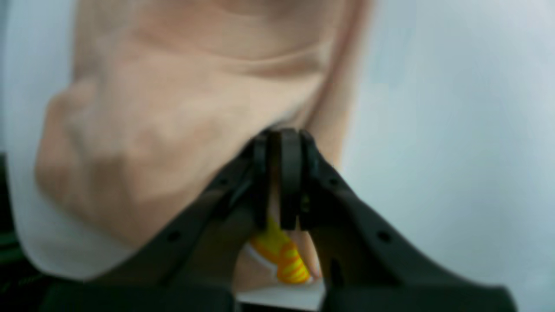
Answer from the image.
[INFO] closer one (the spot at <451, 140>, the t-shirt seen at <173, 108>): the spot at <451, 140>
[INFO] distance from camera to the spot at <341, 276>: 3 in
[INFO] the spot at <173, 134> distance from lens: 5 in
[INFO] nearer item, the spot at <230, 59> vs the spot at <450, 34>: the spot at <450, 34>
[INFO] the spot at <458, 16> distance to camera: 4 in
[INFO] measured depth of the spot at <440, 255>: 5 in
[INFO] line length the spot at <458, 16> to the t-shirt seen at <173, 108>: 6 in
